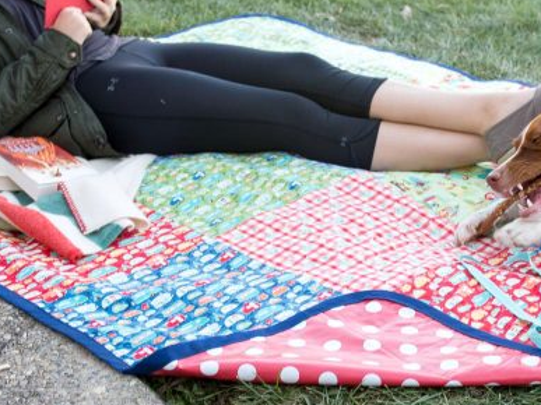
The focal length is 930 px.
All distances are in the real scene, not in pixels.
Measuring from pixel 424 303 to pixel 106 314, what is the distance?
1048 mm

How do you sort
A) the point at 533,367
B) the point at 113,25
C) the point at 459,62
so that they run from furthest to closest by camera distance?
1. the point at 459,62
2. the point at 113,25
3. the point at 533,367

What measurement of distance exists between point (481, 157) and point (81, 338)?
185 cm

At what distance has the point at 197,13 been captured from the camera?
6051mm

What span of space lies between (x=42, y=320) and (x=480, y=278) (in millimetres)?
1470

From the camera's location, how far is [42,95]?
12.6 ft

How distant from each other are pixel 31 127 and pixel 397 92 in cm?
155

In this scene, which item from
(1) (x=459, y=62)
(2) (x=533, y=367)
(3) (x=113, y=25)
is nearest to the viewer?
(2) (x=533, y=367)

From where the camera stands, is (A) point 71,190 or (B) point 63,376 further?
(A) point 71,190

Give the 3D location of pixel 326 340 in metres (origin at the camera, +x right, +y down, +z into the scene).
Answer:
(0.17, 0.43, 2.89)

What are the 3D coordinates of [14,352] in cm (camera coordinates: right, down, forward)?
(-78, 46, 287)

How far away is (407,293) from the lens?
3125 mm

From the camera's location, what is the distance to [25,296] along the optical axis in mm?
3146

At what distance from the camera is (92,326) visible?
117 inches

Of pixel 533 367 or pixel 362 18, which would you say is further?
pixel 362 18

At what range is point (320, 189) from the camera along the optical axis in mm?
3819

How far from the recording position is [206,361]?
9.09 ft

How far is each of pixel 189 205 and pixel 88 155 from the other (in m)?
0.57

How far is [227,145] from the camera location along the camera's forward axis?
4.09m

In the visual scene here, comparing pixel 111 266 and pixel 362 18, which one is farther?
pixel 362 18

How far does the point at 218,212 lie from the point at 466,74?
1.87 meters

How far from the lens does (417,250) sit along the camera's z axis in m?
3.43

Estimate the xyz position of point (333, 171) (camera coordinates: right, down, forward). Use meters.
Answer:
(0.27, -0.13, 3.94)
